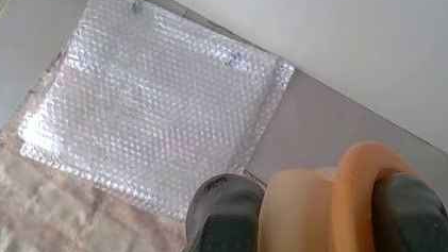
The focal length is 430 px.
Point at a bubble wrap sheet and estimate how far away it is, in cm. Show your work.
Position in the image: (159, 104)
Opposite edges: (59, 66), (253, 151)
Apparent span = sqrt((253 - 59)**2 + (151 - 66)**2) = 212 px
True span ~ 31.3 cm
Distance = focal length * true span / apparent span = 430 * 31.3 / 212 = 63.5 cm
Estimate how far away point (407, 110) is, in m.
0.583
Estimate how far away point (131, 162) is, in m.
0.626
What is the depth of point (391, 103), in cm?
59.2
